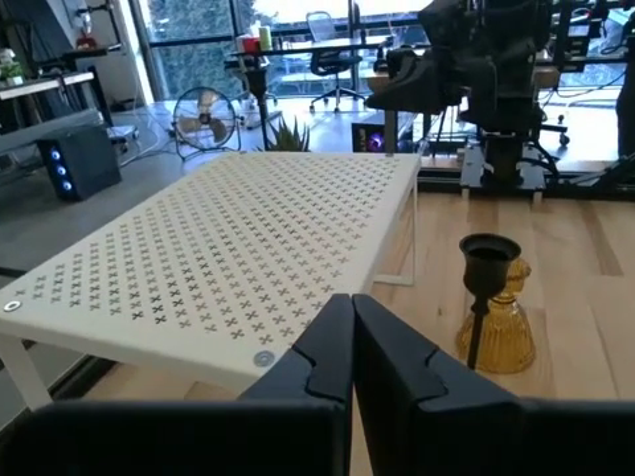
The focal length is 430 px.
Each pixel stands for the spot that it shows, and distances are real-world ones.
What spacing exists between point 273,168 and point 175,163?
358.2 centimetres

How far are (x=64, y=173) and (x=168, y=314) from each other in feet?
11.241

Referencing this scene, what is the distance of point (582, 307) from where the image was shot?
0.453 m

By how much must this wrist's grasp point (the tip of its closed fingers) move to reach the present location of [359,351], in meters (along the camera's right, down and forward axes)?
(-0.001, 0.003, -0.023)

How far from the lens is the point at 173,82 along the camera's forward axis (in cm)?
475.5

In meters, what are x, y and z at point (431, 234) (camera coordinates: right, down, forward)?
(0.166, -0.005, 0.625)

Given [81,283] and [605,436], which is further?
[81,283]

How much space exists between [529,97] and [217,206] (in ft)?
1.673

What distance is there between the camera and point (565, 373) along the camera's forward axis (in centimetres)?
37.9

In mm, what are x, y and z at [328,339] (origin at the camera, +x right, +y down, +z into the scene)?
(2, 19, 78)

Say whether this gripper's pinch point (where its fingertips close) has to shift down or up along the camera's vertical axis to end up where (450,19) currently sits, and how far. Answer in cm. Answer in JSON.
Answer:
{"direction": "up", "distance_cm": 25.8}

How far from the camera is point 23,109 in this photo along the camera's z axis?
3092 millimetres

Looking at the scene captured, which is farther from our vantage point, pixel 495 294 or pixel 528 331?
pixel 528 331

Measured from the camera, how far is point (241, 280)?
270 mm

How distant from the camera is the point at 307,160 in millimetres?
468

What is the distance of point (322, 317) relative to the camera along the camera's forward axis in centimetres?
8.9

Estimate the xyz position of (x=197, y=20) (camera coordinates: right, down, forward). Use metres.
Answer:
(-1.232, -2.237, 4.393)

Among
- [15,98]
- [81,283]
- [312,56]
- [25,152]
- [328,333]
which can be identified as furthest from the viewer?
[312,56]

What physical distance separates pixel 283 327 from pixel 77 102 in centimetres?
392.6

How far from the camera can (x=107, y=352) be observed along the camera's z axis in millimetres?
229

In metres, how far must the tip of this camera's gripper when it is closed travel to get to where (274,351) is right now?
0.108

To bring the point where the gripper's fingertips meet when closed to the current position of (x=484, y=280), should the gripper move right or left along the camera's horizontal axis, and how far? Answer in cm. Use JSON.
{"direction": "right", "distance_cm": 8.6}

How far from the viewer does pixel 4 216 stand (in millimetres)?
3090

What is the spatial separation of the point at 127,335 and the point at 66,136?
337.4cm

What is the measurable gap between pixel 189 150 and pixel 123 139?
23.01 inches

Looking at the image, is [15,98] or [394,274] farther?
[15,98]

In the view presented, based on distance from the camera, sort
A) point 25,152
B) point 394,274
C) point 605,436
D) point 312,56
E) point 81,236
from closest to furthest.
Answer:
1. point 605,436
2. point 394,274
3. point 81,236
4. point 25,152
5. point 312,56
